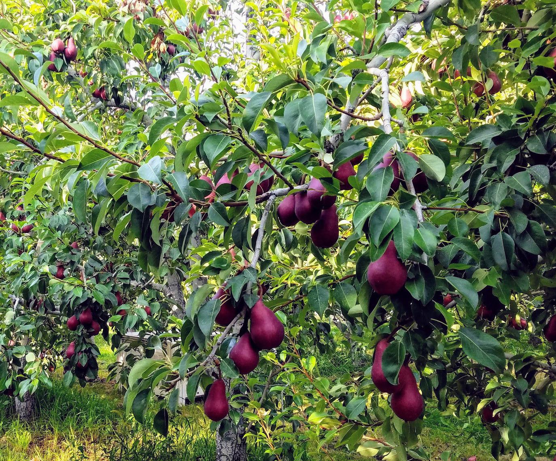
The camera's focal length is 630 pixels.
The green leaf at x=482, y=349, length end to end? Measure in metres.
0.094 m, roughly.
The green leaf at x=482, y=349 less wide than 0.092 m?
Yes.
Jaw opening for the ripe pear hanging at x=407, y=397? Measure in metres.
That'd be about 0.057 m.
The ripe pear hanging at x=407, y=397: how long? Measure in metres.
Roughly 0.099 m at its longest.
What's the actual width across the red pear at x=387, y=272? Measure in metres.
My estimate is 0.062 m.
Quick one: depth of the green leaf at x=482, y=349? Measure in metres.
0.993 m, roughly.
